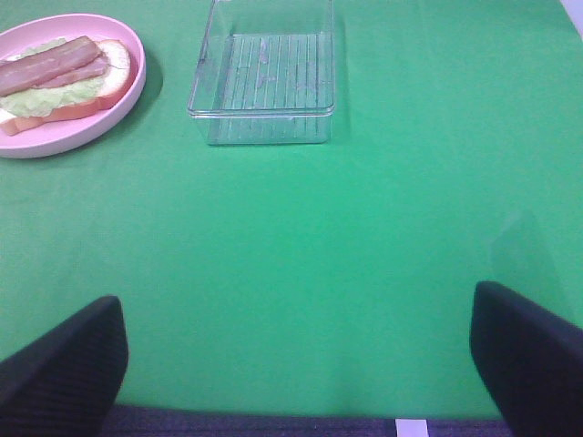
Sideways move to line up with the bread slice, please.
A: right by 7 in
B: left by 7 in
Answer:
B
How far apart sideways are the gripper tips and the plate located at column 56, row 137, and in what direction?
A: right by 9 in
B: left by 9 in
Answer:
B
How far is it, along the gripper's heading, from the fingertips to the plate?
A: 14 in
B: 7 in
C: 3 in
D: 29 in
Answer:
A
Distance the end effector must still advance to come level with the bread slice?
A: 15 in
B: 7 in
Answer:
A
